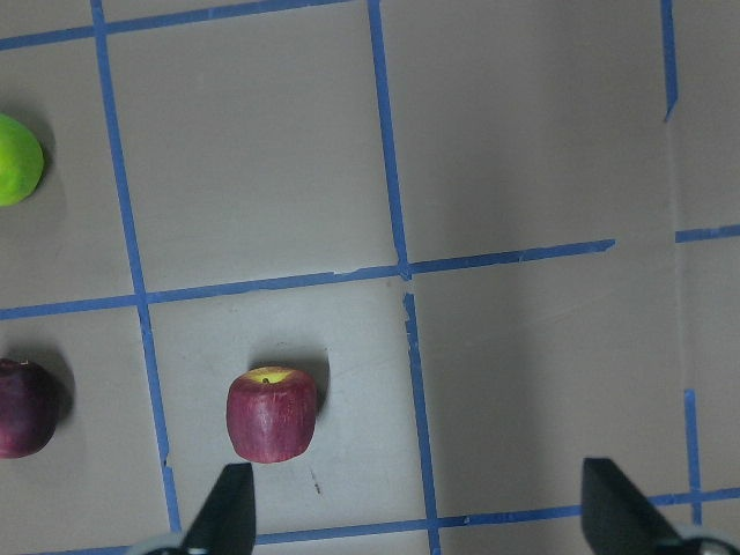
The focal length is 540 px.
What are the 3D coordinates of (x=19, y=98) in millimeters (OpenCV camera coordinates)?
(-309, -158, 466)

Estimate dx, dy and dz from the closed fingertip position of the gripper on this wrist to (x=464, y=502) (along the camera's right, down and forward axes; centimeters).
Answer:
(7.1, 14.7, 33.3)

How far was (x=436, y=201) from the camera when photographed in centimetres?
46.7

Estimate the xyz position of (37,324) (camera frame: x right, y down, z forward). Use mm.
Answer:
(-306, 41, 488)

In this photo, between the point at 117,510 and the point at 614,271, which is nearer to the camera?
the point at 614,271

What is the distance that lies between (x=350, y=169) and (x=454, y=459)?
0.911ft

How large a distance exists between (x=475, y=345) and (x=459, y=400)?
0.173 feet

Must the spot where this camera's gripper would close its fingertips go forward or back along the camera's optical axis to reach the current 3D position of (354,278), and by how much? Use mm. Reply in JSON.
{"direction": "forward", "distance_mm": 316}

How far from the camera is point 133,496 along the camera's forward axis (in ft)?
1.648

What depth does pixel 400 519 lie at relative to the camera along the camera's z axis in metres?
0.497

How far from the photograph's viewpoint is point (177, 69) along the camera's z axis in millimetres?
461

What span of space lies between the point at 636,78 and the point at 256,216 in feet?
1.133

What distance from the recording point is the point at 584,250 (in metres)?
0.467

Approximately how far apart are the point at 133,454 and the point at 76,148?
0.282m

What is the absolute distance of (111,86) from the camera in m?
0.463

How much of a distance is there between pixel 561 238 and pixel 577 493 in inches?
9.16

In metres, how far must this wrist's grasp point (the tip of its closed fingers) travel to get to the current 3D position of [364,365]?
0.325

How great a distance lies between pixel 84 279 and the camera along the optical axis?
1.582 feet

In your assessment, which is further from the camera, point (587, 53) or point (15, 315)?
point (15, 315)

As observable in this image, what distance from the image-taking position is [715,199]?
459 mm

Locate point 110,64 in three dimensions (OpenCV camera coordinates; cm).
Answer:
(-22.7, -18.6, 46.2)

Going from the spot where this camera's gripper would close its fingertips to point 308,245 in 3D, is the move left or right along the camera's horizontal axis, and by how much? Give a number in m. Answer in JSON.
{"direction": "left", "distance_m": 0.070}

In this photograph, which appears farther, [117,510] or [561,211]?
[117,510]

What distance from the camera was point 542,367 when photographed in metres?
0.478

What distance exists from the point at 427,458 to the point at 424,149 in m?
0.277
